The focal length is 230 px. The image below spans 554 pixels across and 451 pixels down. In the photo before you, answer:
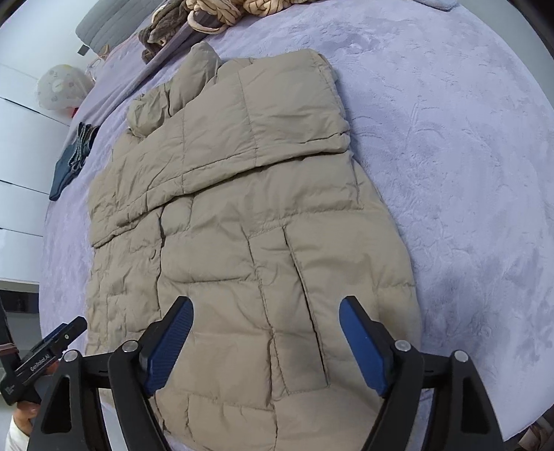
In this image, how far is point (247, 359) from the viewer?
17.5cm

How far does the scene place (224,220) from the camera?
22.7 centimetres

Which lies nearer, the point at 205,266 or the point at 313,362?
the point at 313,362

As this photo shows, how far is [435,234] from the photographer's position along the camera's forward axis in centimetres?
17.3

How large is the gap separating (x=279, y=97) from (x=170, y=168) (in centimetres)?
16.6

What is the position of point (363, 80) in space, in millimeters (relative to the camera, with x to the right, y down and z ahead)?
(113, -187, 234)

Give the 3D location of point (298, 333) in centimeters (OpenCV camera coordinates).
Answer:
(1.8, 8.7, 17.0)

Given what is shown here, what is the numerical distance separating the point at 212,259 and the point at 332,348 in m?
0.142

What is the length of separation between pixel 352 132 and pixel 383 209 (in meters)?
0.102

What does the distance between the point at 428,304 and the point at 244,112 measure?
0.271 meters

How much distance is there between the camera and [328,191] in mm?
194

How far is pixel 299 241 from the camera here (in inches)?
7.68

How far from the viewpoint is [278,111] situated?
0.220 m

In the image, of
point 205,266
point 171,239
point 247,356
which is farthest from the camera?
point 171,239

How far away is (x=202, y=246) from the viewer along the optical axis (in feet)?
0.760

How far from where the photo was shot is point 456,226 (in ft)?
0.544

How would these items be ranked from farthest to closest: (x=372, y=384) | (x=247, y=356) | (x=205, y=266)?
(x=205, y=266) → (x=247, y=356) → (x=372, y=384)

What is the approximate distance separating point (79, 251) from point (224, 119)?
21.58 inches

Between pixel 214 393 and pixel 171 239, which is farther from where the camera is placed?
pixel 171 239

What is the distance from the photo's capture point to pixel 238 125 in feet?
0.767

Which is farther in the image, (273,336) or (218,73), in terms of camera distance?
(218,73)

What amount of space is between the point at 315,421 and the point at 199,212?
243 millimetres

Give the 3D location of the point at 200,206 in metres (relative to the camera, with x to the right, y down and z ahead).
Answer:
(-0.088, -0.022, 0.251)
